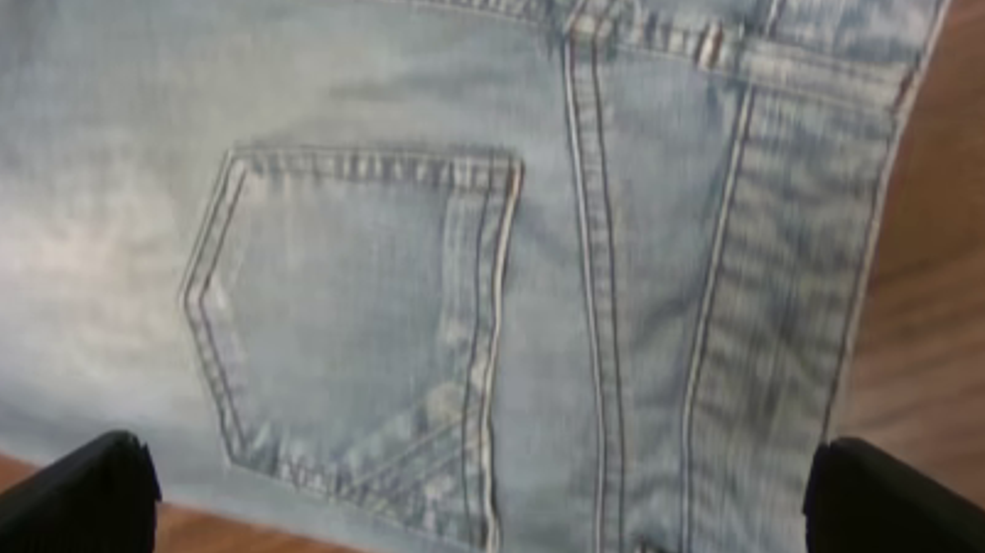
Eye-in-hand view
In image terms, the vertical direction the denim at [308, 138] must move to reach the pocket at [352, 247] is down.
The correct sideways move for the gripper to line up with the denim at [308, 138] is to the left.
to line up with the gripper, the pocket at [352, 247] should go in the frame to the right.
